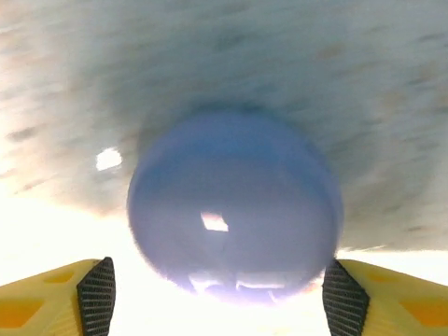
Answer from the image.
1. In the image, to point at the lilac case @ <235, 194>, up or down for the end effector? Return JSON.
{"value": "up"}
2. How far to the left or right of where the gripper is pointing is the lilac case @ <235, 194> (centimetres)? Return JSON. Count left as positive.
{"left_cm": -0.4}
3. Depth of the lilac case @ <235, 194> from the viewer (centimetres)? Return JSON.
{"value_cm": 8.1}
